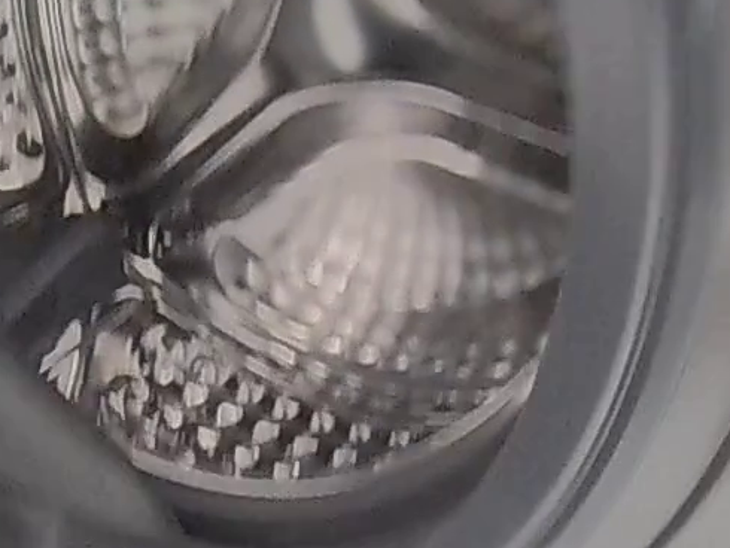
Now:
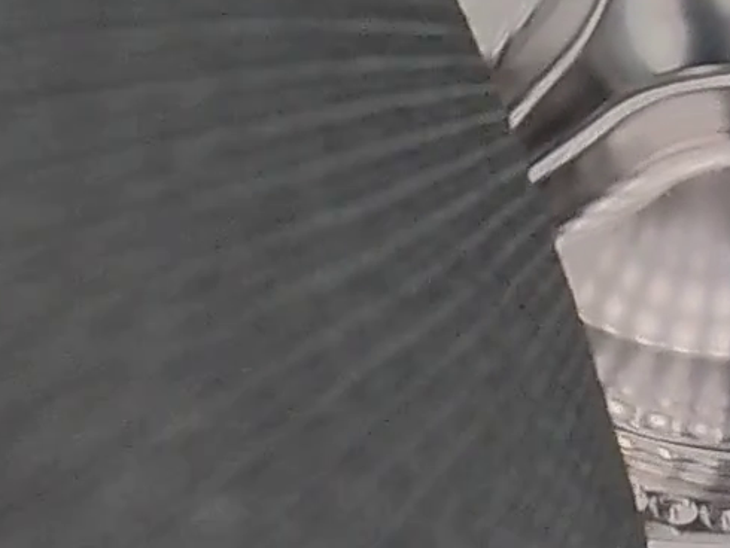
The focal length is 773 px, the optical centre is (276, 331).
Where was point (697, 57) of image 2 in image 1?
[369, 61]
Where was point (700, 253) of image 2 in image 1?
[369, 221]
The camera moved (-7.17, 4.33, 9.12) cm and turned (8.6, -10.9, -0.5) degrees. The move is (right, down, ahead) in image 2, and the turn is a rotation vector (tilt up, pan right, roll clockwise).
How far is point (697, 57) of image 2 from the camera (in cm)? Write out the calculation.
In image 1: (369, 61)
Lens distortion: too large to triangulate
Depth ≈ 32.4 cm
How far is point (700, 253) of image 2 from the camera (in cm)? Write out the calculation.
In image 1: (369, 221)
Lens distortion: too large to triangulate
Depth ≈ 36.7 cm
